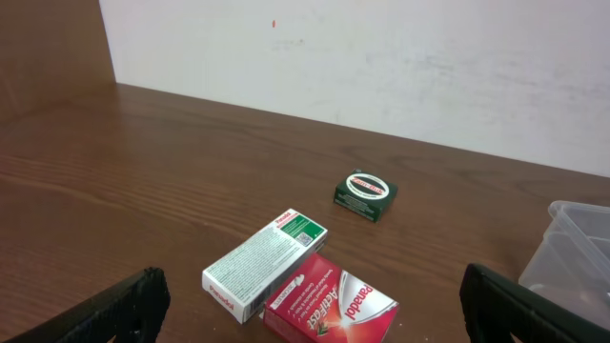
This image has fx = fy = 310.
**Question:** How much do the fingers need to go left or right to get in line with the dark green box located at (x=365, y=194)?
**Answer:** 7.2cm right.

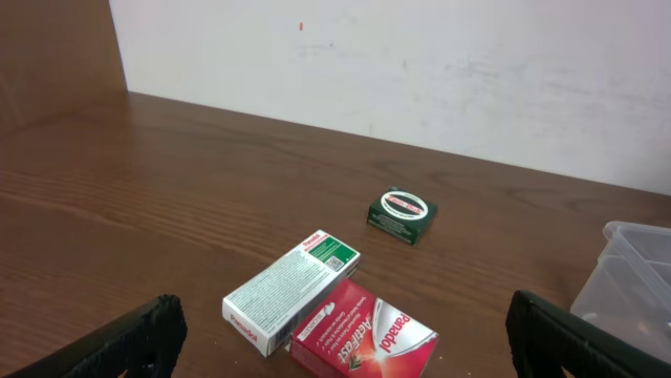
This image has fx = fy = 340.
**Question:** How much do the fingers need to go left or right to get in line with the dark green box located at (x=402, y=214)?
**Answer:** 7.2cm right.

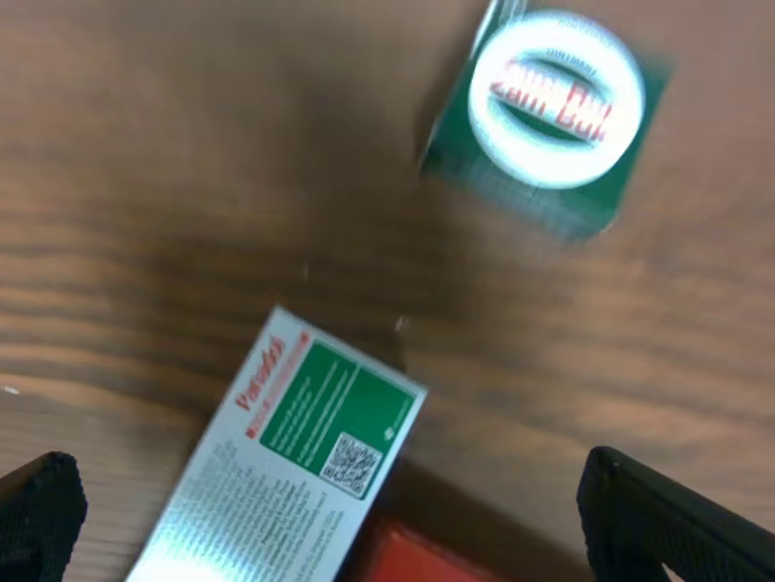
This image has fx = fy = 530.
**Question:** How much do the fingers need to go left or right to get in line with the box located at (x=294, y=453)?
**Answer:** 0.6cm left.

